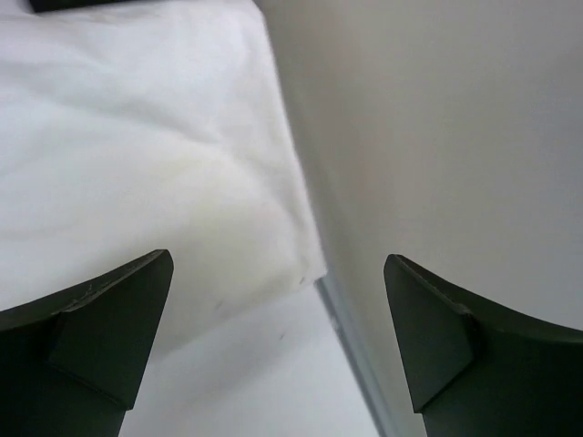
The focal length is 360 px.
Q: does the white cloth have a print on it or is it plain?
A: it looks plain, with just some soft folds and creases.
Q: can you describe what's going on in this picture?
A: it's a blurry close-up of a white cloth lying on a pale surface, next to a plain light grey area that looks like a wall. two dark gripper fingers poke in from the lower left and lower right, and there's a bit of something black at the top left.
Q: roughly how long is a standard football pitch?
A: about 105 metres
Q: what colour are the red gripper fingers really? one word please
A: black
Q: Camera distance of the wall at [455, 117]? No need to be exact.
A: 212 mm
